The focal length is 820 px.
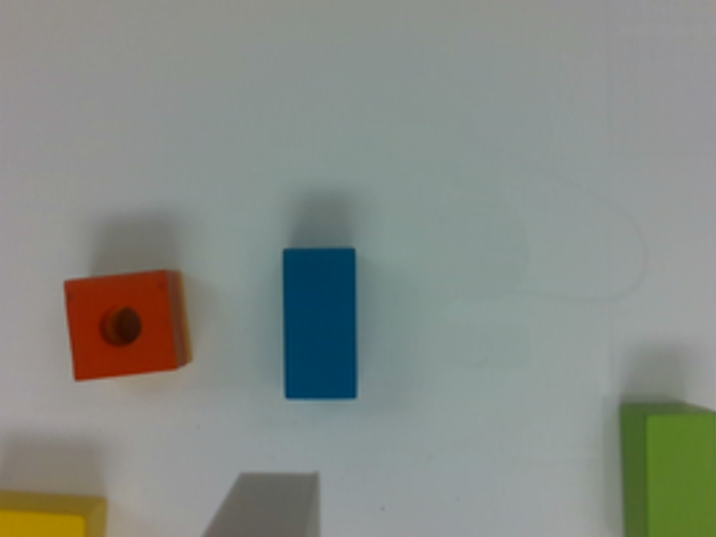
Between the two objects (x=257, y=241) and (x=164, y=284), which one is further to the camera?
(x=257, y=241)

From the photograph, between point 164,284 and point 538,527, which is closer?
point 164,284

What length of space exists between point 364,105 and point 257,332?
0.11 meters

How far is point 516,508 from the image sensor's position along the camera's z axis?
13.60 inches

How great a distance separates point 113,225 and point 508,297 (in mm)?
171

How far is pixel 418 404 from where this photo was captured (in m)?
0.35

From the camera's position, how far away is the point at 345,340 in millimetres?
320

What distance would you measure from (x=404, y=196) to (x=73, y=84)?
0.15 meters

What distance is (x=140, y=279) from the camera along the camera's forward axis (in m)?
0.32

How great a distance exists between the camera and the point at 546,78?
13.71 inches

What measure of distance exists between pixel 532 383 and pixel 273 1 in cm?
19.5

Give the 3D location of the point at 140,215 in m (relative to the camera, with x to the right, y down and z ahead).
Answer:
(-0.092, -0.023, 0.350)

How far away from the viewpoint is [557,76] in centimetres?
34.8

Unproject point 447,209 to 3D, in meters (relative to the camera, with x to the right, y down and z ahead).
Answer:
(0.038, -0.025, 0.348)

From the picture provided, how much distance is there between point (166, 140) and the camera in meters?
0.35

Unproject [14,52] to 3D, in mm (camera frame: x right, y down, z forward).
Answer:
(-145, -91, 351)

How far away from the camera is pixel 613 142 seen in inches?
13.67

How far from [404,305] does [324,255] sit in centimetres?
4.8

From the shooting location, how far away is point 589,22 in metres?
0.35

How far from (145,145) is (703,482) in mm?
262

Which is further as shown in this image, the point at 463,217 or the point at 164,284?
the point at 463,217
